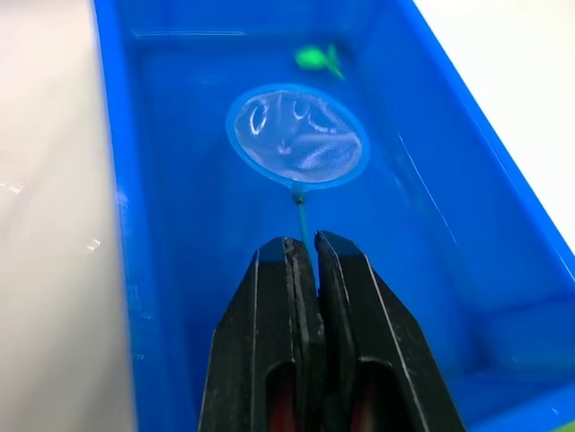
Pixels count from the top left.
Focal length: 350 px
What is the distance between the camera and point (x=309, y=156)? 0.182 m
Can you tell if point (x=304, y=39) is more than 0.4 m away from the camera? no
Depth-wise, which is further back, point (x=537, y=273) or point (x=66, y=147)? point (x=66, y=147)
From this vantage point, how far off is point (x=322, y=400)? 0.063 m
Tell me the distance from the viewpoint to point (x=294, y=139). 0.185 m
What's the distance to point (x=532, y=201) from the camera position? 0.162 m
